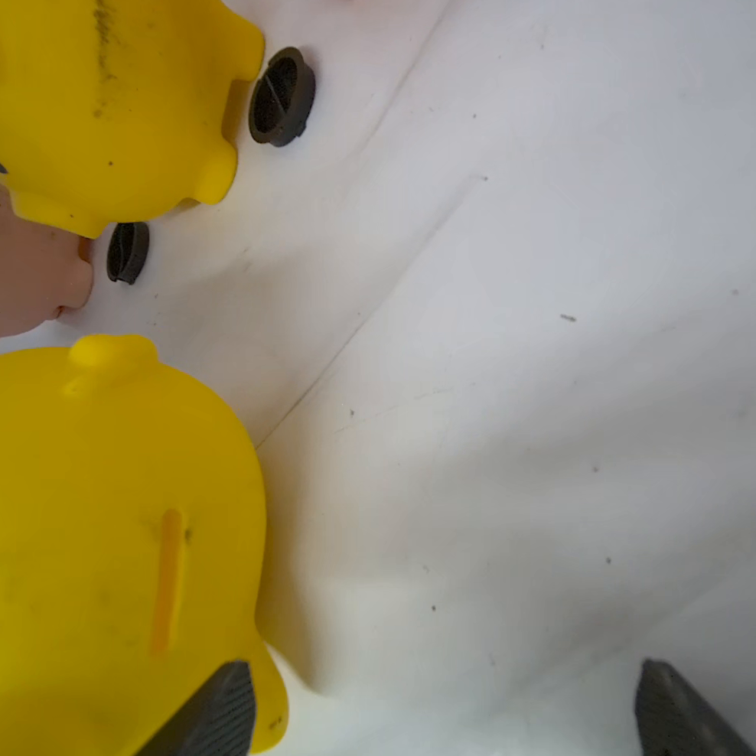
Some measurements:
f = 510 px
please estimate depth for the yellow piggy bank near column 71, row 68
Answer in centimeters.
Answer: 16.7
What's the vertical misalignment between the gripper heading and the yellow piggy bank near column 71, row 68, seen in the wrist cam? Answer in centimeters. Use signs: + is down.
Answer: -10.5
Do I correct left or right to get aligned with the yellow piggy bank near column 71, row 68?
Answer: left
